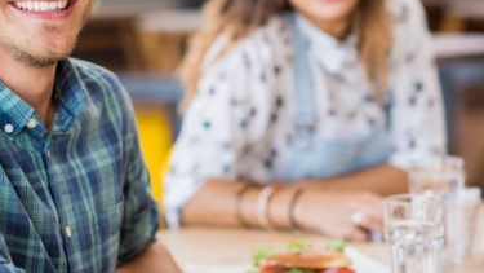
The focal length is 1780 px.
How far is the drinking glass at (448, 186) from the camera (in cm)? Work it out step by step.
Edges: (447, 155), (447, 263)
Physical size: about 14.0 cm
Apparent size = 263 - 155 = 108 px
Depth = focal length * physical size / apparent size = 1780 * 14.0 / 108 = 230.7 cm
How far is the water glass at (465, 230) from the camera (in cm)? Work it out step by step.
Edges: (464, 187), (462, 263)
Physical size: about 9.7 cm
Apparent size = sqrt((464 - 462)^2 + (263 - 187)^2) = 76 px
Depth = focal length * physical size / apparent size = 1780 * 9.7 / 76 = 227.2 cm
